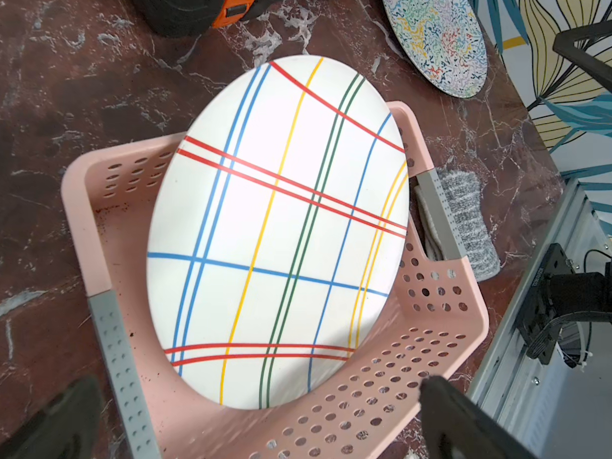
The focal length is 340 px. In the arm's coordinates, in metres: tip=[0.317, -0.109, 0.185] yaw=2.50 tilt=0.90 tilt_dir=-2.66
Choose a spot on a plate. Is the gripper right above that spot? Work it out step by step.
Plate: pixel (276, 230)
Going straight down, the gripper lands at: (158, 352)
Offset right in the image ~ 0.077 m
Offset up in the image ~ 0.075 m
Image right, in the arm's axes = (cos(yaw), sin(yaw)) = (cos(2.50), sin(2.50)) = (-0.801, 0.598)
Image up, in the arm's axes = (-sin(yaw), cos(yaw)) = (-0.598, -0.801)
Move = offset right * image right + offset up * image up = 0.077 * (-0.801, 0.598) + 0.075 * (-0.598, -0.801) = (-0.107, -0.014) m
New position = tip + move = (0.317, -0.109) + (-0.107, -0.014) = (0.210, -0.123) m
Length of the move = sqrt((-0.107)**2 + (-0.014)**2) = 0.108 m
Lined up (within 0.02 m)? 0.108 >= 0.02, so no
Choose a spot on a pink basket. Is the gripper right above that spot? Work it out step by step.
Pink basket: pixel (207, 449)
Going straight down, the gripper lands at: (158, 352)
Offset right in the image ~ 0.050 m
Offset up in the image ~ -0.066 m
Image right, in the arm's axes = (cos(yaw), sin(yaw)) = (cos(2.50), sin(2.50)) = (-0.801, 0.598)
Image up, in the arm's axes = (-sin(yaw), cos(yaw)) = (-0.598, -0.801)
Move = offset right * image right + offset up * image up = 0.050 * (-0.801, 0.598) + (-0.066) * (-0.598, -0.801) = (-0.001, 0.083) m
New position = tip + move = (0.317, -0.109) + (-0.001, 0.083) = (0.316, -0.026) m
Length of the move = sqrt((-0.001)**2 + 0.083**2) = 0.083 m
Lined up (within 0.02 m)? 0.083 >= 0.02, so no
